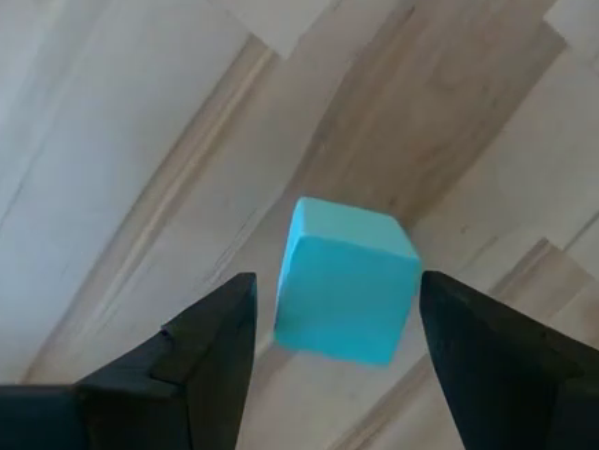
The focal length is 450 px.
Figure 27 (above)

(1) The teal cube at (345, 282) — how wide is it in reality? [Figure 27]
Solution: The teal cube at (345, 282): about 30 millimeters.
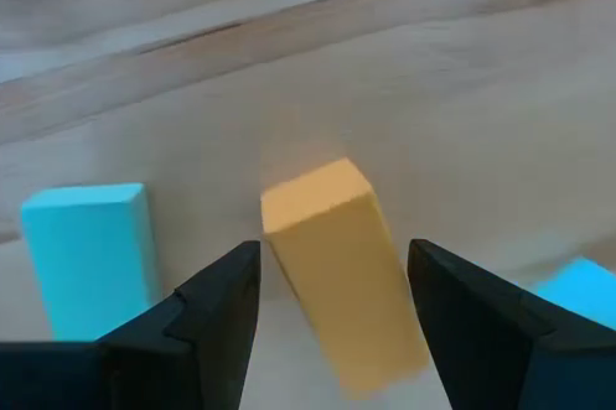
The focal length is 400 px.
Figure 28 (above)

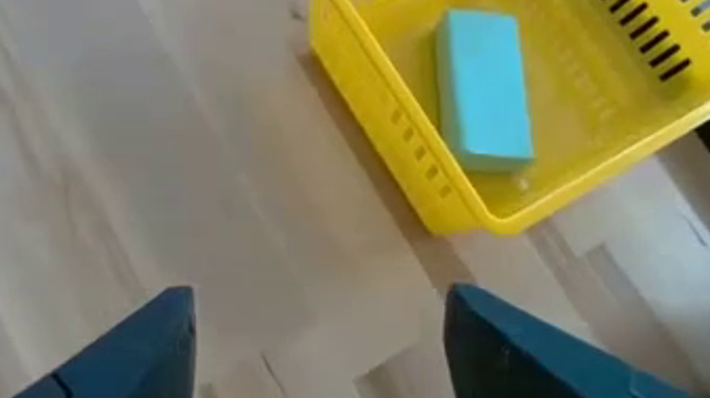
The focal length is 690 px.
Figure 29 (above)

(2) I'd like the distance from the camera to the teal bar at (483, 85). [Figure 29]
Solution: Roughly 253 millimeters.
